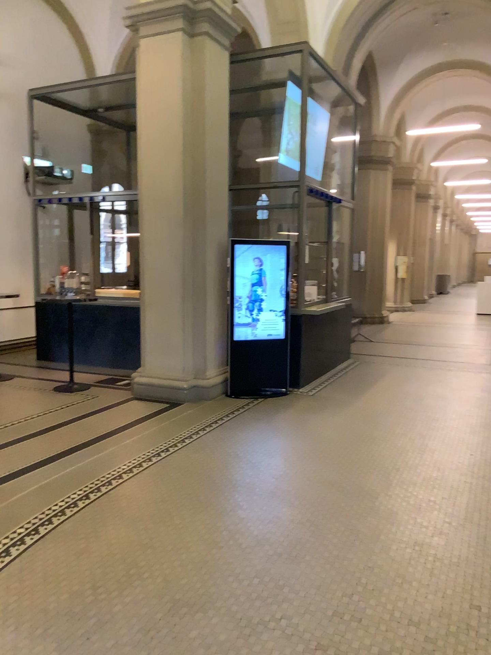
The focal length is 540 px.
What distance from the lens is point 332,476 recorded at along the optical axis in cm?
393

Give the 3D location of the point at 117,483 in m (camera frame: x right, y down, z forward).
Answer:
(-0.87, 1.12, 3.74)

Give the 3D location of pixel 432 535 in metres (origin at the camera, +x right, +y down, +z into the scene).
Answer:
(1.07, 1.22, 3.11)

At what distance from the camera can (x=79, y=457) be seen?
422 centimetres

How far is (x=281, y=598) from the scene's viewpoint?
249cm

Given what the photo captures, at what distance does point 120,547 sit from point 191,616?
28.0 inches

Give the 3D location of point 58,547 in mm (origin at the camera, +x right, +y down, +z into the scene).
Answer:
(-994, 1216, 2914)

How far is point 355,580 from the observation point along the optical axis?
8.66ft

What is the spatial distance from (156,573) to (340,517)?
1194mm

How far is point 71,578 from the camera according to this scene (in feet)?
8.66

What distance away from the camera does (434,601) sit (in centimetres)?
249

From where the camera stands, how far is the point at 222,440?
4.72 metres

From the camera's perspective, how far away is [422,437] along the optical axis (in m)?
4.66

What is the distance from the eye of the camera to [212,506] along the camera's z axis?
342 centimetres

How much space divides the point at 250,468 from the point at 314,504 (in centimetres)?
72
